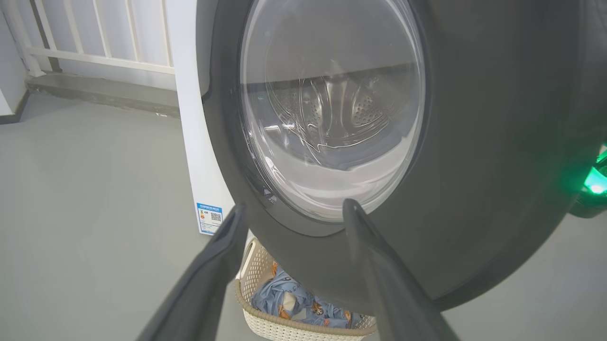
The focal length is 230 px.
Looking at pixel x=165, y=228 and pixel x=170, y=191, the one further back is pixel x=170, y=191.
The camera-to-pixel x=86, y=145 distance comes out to 96.5 cm.
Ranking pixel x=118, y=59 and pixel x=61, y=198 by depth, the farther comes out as pixel x=118, y=59.
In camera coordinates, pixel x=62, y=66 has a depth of 136.4 cm.
